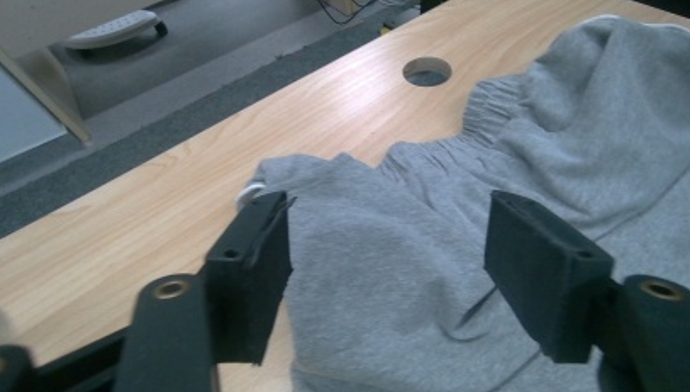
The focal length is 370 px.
Query: Check which of the spot at (x=211, y=187) and the spot at (x=153, y=343) is farther from the camera.
Result: the spot at (x=211, y=187)
Query: Give the range difference of the spot at (x=102, y=55) relative to the spot at (x=609, y=250). Give it in meters. Round it.
Result: about 1.39 meters
Query: Can you tell me which is farther away, the spot at (x=63, y=177) or the spot at (x=638, y=252)?
Result: the spot at (x=63, y=177)
